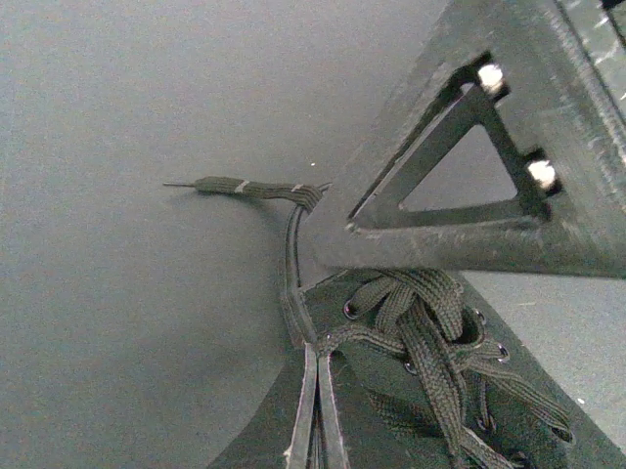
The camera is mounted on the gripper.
<question>i need the depth for point (139, 425)
[1] 13.7 inches [2] 28.0 inches [3] 6.7 inches [4] 3.3 inches</question>
<answer>3</answer>
<question>Point (61, 308) or point (411, 201), farther from camera?
[1] point (61, 308) [2] point (411, 201)</question>
<answer>2</answer>
<question>Order point (163, 383) and point (543, 30) by distance to the camera: which is closest?
[1] point (163, 383) [2] point (543, 30)</question>
<answer>2</answer>
<question>Point (39, 416) from point (215, 303), distance?
[1] 3.5 inches [2] 5.6 inches</question>
<answer>1</answer>
<question>From this vantage point, how far off is point (215, 303)?
[1] 19.5 inches [2] 12.5 inches [3] 5.1 inches [4] 8.0 inches</question>
<answer>4</answer>
